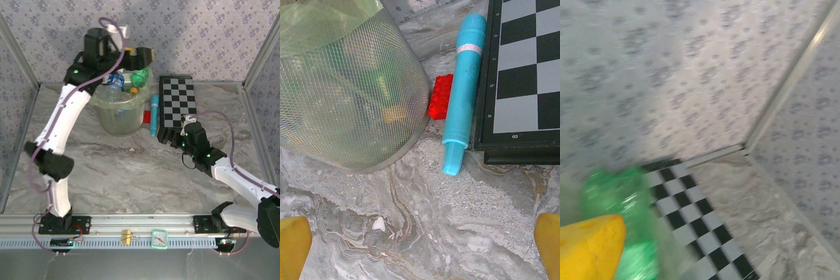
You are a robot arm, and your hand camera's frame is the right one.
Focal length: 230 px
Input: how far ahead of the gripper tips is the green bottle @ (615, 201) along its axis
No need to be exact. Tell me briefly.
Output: Close to 80 millimeters.
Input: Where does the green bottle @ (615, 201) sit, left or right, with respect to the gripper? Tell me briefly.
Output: Should be left.
